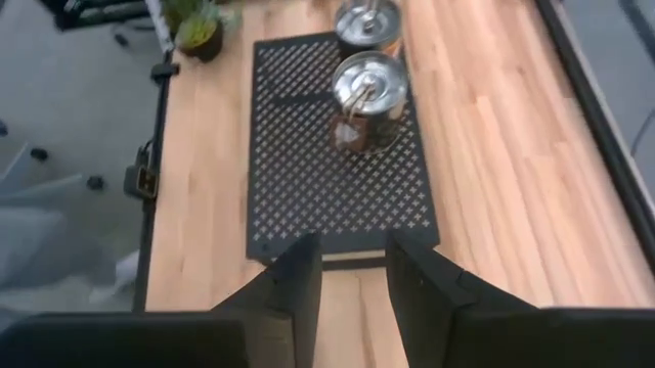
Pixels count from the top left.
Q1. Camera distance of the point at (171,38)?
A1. around 26.4 inches

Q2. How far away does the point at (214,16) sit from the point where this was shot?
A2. around 24.3 inches

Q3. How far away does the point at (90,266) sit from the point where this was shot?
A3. around 46.0 inches

